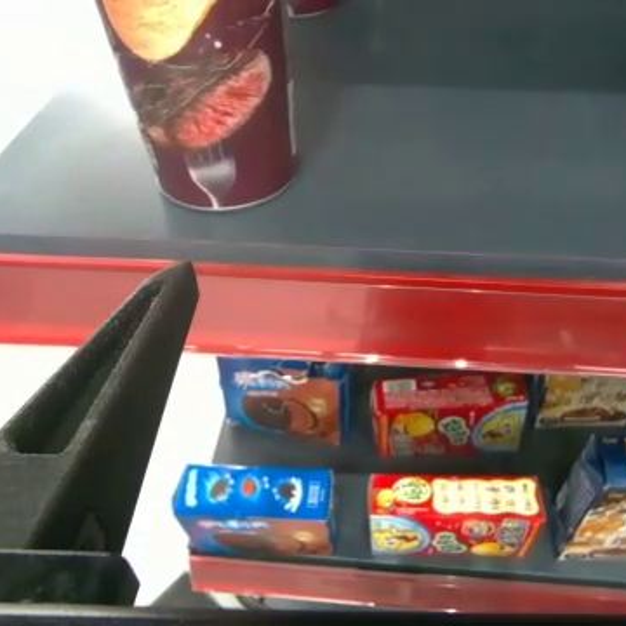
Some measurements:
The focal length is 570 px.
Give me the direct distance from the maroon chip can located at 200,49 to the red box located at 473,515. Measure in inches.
It comes to 14.3 in.
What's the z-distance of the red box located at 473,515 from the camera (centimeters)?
Around 42.9 cm.
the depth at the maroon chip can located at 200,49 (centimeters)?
18.7 cm.
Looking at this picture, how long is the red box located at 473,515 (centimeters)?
13.1 cm, roughly.
